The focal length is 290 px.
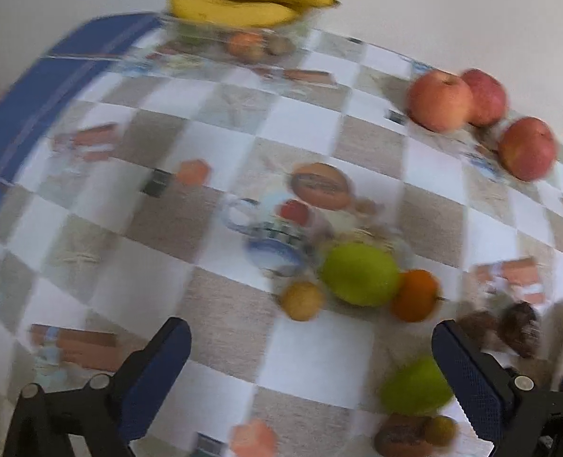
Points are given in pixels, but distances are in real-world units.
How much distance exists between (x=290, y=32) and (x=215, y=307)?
0.905 feet

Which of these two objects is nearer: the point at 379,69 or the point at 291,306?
the point at 291,306

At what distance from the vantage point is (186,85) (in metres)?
0.271

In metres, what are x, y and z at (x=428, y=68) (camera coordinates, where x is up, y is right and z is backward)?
(0.231, 0.204, -0.329)

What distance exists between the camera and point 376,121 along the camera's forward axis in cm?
26.1

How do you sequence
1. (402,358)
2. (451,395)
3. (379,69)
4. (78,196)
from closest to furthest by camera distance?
1. (451,395)
2. (402,358)
3. (78,196)
4. (379,69)

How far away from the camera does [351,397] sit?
159 mm

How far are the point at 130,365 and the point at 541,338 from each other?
312 millimetres

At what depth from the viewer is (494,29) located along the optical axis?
0.788 ft

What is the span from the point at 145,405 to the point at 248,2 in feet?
1.196

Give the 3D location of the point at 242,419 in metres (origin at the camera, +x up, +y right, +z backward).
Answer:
(-0.117, -0.027, -0.150)

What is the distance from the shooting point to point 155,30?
33.8cm

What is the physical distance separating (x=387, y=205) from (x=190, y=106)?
0.204 metres

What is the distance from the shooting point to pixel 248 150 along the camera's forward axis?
23.5cm

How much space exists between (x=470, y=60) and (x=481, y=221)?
0.865ft

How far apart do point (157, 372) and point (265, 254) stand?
0.127 metres

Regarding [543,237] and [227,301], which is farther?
[543,237]

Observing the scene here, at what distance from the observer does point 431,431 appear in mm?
136

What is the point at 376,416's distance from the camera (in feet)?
0.503

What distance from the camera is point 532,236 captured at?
213 millimetres

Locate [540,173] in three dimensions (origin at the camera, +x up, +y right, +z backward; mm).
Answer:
(65, 284, -223)

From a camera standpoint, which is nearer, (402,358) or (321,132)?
(402,358)

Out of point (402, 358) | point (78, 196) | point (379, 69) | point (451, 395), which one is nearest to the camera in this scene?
point (451, 395)
